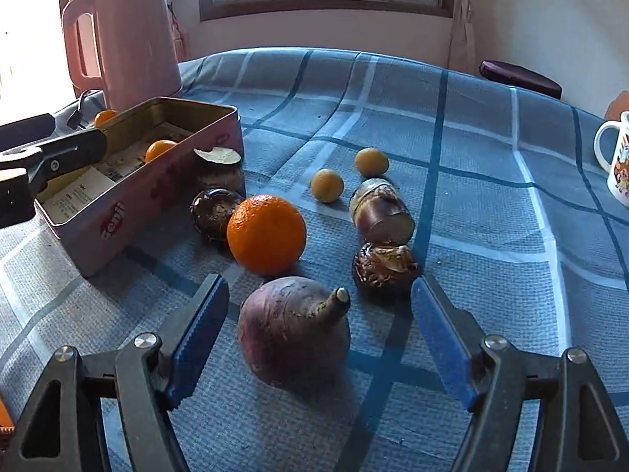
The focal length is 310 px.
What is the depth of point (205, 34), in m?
1.046
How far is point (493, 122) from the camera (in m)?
0.341
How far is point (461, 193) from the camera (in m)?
0.251
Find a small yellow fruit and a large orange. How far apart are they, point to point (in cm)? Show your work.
Small yellow fruit: pixel (327, 185), depth ≈ 23.1 cm
Large orange: pixel (266, 231), depth ≈ 16.4 cm
Difference in the image plane ≈ 4.4 cm
Depth difference = 23.1 - 16.4 = 6.7 cm
Total distance = √(difference in the image plane² + depth difference²) = √(4.4² + 6.7²) = 8.0 cm
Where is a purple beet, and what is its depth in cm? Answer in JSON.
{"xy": [294, 335], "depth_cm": 10.7}
